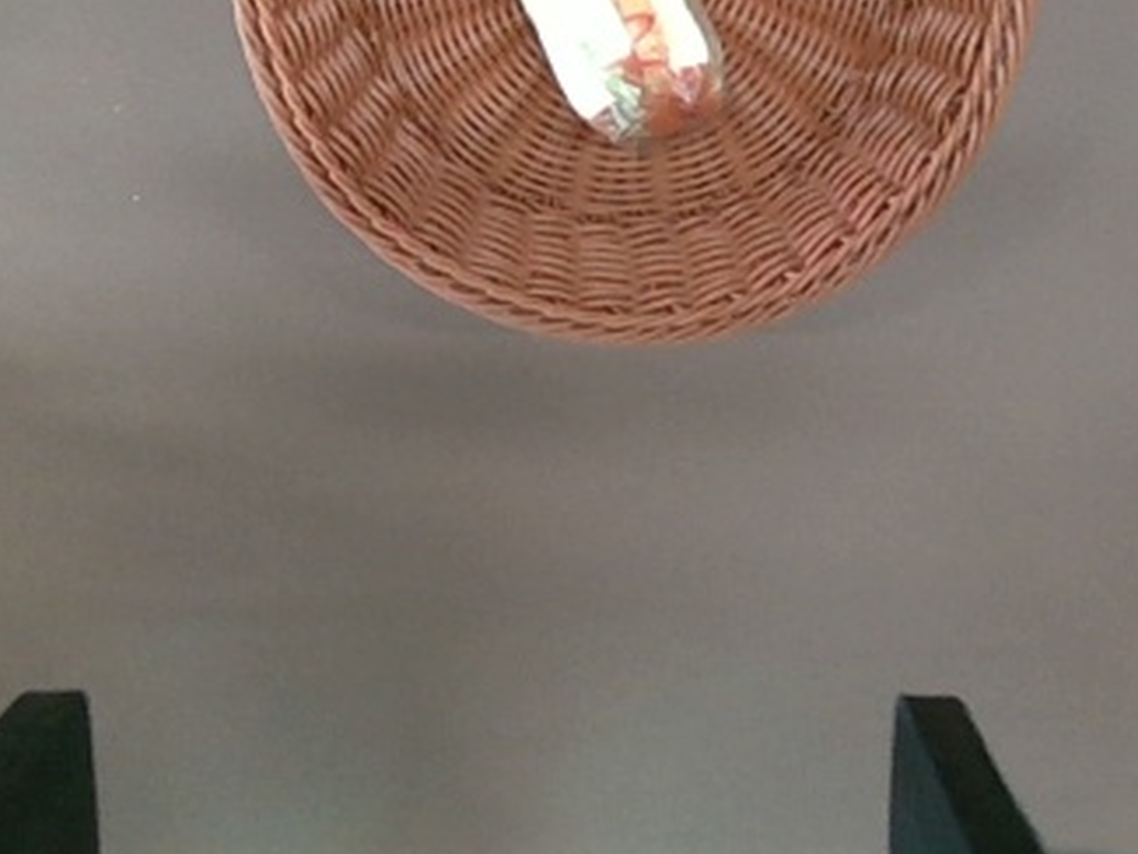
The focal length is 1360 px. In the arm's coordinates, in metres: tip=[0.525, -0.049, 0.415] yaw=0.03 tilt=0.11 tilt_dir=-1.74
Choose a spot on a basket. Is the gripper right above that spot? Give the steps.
Basket: at (383, 120)
Spot straight below the gripper: (588, 143)
Error right in the image: about -0.082 m
Error up in the image: about 0.012 m
Image right, in the arm's axes = (cos(yaw), sin(yaw)) = (cos(0.03), sin(0.03)) = (1.000, 0.030)
Image up, in the arm's axes = (-sin(yaw), cos(yaw)) = (-0.030, 1.000)
Move = error right * image right + error up * image up = -0.082 * (1.000, 0.030) + 0.012 * (-0.030, 1.000) = (-0.082, 0.010) m
Goal = tip + move = (0.525, -0.049) + (-0.082, 0.010) = (0.443, -0.039) m
Distance to move = sqrt((-0.082)^2 + 0.010^2) = 0.083 m
Lined up (within 0.02 m)? 0.083 >= 0.02, so no
